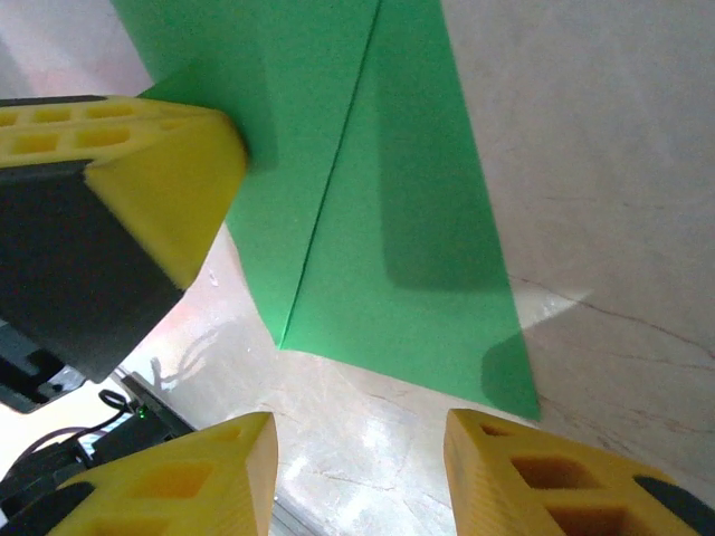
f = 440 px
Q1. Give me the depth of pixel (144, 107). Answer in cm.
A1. 11.0 centimetres

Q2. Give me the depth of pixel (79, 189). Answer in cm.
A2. 8.0 centimetres

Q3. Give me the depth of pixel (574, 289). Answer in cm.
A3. 7.1 centimetres

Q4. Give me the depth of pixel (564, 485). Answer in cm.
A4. 7.1 centimetres

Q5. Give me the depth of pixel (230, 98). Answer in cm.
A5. 11.1 centimetres

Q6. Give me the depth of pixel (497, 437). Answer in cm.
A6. 7.6 centimetres

